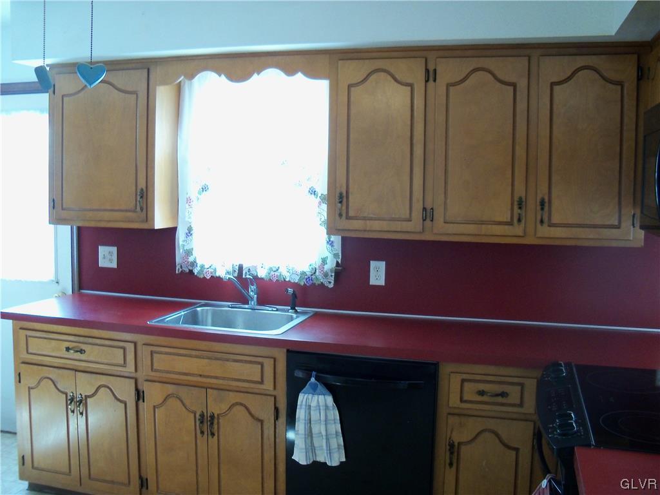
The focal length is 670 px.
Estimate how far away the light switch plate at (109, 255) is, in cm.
354.1
